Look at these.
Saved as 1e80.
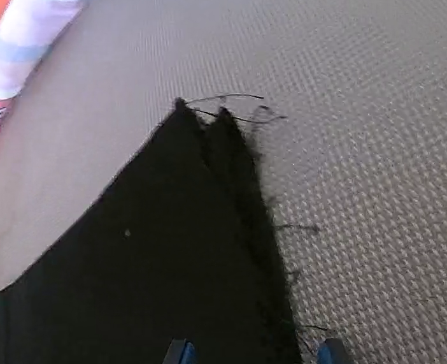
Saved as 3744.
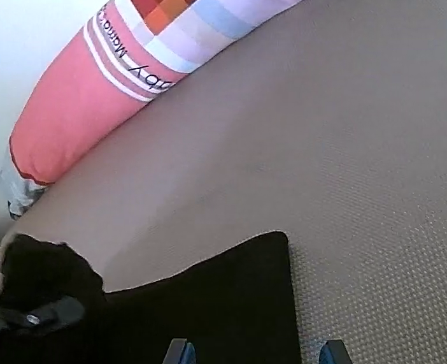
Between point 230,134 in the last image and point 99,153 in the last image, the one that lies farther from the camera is point 99,153 in the last image.
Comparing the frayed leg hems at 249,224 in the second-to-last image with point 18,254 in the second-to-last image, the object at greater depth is point 18,254 in the second-to-last image.
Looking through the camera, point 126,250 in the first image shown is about nineteen centimetres away.
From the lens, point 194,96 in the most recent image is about fifty centimetres away.
